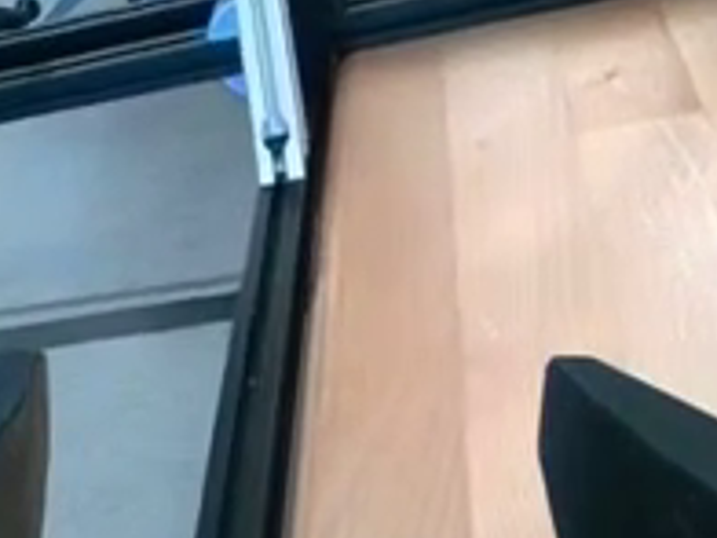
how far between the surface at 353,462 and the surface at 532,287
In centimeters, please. Best guess: 8.9 cm.
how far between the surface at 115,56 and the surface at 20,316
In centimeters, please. Best guess: 134.9 cm.
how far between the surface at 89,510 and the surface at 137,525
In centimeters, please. Best guess: 7.6 cm.
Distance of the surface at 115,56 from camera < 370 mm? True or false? False
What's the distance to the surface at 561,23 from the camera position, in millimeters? Looks like 537 mm.
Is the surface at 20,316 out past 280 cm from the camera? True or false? False
